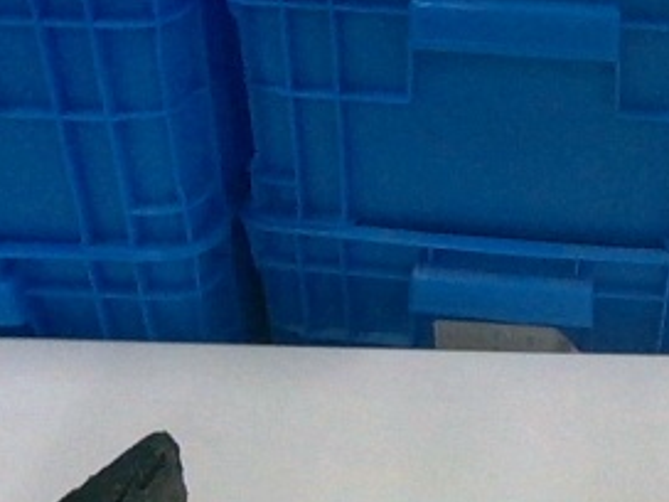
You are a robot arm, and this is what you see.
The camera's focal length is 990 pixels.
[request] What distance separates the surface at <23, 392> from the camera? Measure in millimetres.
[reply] 541mm
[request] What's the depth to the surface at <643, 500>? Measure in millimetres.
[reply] 436mm
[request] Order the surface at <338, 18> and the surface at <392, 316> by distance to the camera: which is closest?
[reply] the surface at <338, 18>
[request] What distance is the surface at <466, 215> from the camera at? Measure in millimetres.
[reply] 548mm
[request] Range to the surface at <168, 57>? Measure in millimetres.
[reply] 506mm
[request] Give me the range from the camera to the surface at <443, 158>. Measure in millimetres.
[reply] 533mm
